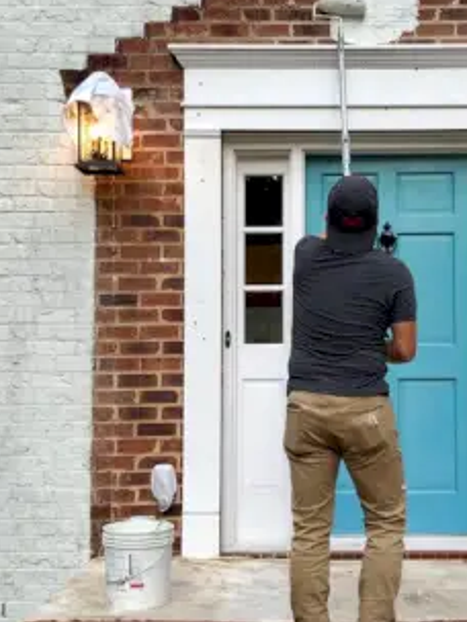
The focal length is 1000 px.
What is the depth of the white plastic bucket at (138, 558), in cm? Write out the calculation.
Endpoints: (136, 516), (136, 613)
Actual size ~ 39.4 cm
Size in the image = 613 - 516 = 97 px
Depth = focal length * actual size / size in the image = 1000 * 39.4 / 97 = 406.2 cm
